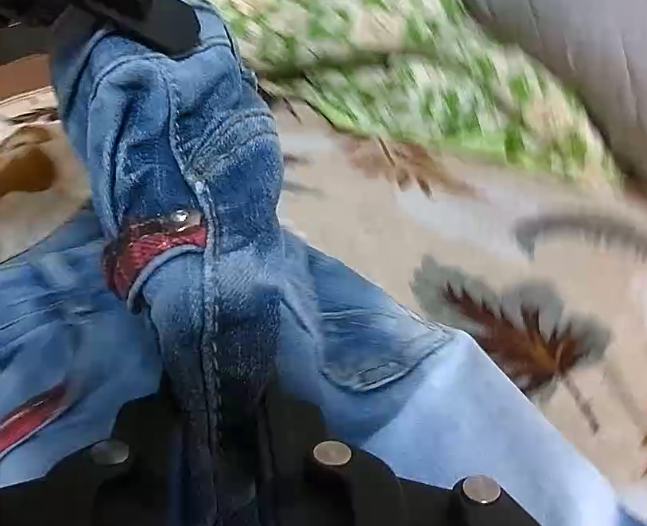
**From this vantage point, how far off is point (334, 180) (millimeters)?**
370 mm

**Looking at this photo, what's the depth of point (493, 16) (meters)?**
0.474 m

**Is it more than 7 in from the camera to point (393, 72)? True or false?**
True

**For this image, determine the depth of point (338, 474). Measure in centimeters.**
7.2 cm

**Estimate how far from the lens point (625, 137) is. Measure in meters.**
0.408 m

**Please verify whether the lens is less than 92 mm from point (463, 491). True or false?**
True

